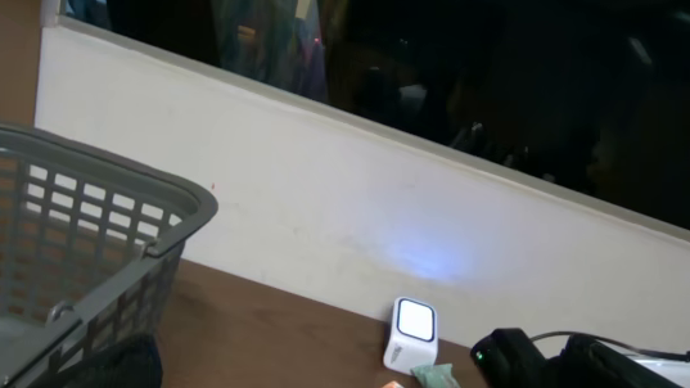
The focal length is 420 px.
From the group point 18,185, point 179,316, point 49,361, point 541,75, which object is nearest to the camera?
point 49,361

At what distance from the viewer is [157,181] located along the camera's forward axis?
1.568 feet

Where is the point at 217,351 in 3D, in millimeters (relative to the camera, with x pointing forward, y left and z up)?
(629, 193, -239)

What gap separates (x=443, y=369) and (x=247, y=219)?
45.8 cm

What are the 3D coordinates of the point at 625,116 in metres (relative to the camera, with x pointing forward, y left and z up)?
(0.772, -0.529, 0.147)

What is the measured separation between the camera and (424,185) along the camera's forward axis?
30.98 inches

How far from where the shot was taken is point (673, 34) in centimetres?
73.9

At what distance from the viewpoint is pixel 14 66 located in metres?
0.710

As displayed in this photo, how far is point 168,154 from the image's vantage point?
798 millimetres

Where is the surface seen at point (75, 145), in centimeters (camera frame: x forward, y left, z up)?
(48.4, 30.8, 5.5)

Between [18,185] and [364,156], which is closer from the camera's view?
[18,185]

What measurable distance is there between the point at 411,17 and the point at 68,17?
62.2 cm

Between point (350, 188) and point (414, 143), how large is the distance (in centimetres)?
14.7

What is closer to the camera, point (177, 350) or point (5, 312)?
point (5, 312)

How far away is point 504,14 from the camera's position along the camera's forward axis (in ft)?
2.443

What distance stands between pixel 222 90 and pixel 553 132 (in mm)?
620

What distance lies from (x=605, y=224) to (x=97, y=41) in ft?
3.280

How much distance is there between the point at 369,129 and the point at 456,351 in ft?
1.571

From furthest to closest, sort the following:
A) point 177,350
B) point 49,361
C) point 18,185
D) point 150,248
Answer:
point 177,350
point 18,185
point 150,248
point 49,361

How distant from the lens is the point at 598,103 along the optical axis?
2.522 feet

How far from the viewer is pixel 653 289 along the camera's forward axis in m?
0.810

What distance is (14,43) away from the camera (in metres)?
0.697

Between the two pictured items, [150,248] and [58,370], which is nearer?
[58,370]
